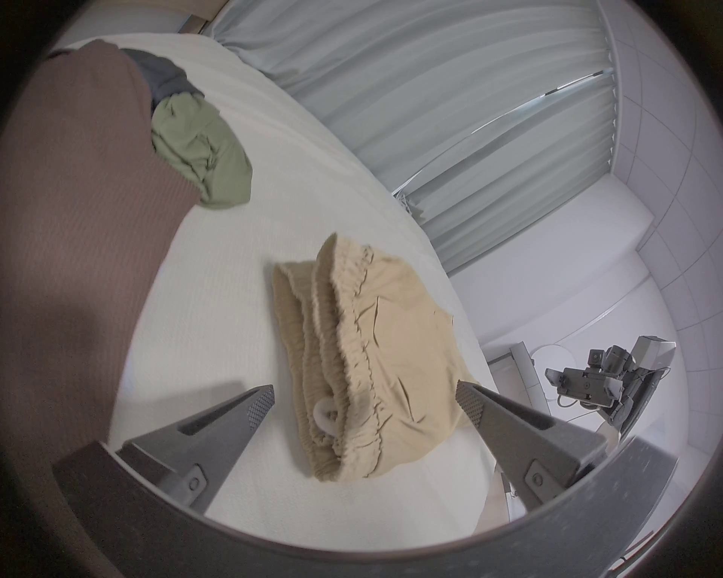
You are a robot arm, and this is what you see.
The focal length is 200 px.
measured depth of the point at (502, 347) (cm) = 198.2
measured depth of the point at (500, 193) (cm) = 132.5
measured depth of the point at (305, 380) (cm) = 11.1
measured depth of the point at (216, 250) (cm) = 12.0
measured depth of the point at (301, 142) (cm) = 35.7
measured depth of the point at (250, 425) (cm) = 6.6
